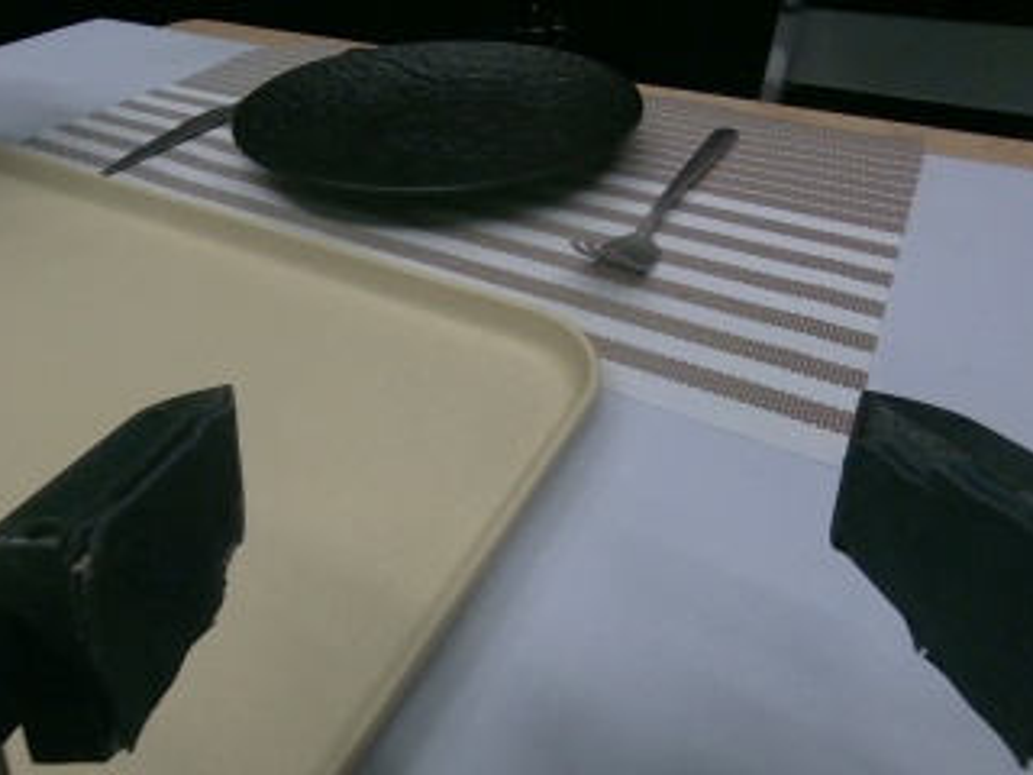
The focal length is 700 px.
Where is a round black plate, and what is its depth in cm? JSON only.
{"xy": [466, 114], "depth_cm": 38.2}
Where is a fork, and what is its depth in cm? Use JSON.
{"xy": [627, 250], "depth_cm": 28.3}
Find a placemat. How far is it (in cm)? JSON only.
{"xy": [737, 334], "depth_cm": 24.4}
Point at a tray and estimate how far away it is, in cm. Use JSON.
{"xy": [17, 298], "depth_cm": 27.3}
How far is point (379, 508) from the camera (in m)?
0.189
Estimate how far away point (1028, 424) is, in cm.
20.6
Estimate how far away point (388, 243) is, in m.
0.299
